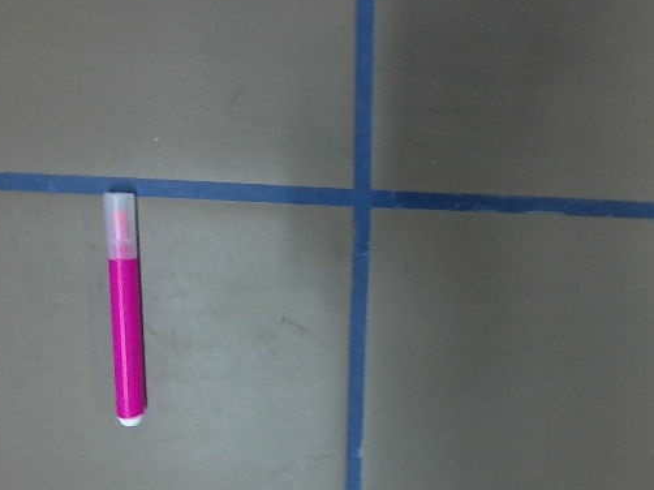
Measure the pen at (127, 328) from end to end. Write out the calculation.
Actual size ≈ 13.4 cm
Edge pixels: (119, 191), (133, 425)
Size in pixels = √((133 - 119)² + (425 - 191)²) = 234 px
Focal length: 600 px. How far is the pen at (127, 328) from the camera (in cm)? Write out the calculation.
Distance = focal length × actual size / size in pixels = 600 × 13.4 / 234 = 34.4 cm
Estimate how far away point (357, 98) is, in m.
0.318
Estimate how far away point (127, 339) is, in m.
0.338
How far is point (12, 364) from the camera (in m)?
0.346
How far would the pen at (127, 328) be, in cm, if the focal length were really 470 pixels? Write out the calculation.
Distance = focal length × actual size / size in pixels = 470 × 13.4 / 234 = 26.9 cm
